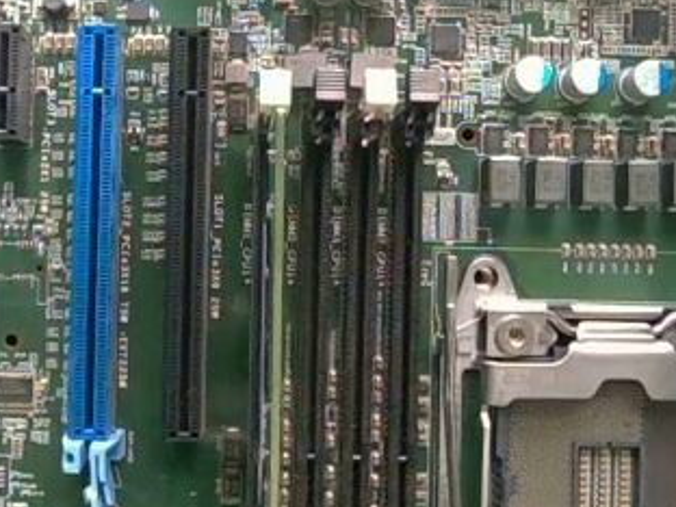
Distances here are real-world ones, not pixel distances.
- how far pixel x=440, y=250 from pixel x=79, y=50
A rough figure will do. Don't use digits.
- Four inches
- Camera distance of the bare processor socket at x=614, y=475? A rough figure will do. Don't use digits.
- Eight inches
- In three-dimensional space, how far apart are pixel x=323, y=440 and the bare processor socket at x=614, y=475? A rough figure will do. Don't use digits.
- Three inches
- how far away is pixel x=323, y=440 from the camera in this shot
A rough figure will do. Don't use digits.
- Eight inches
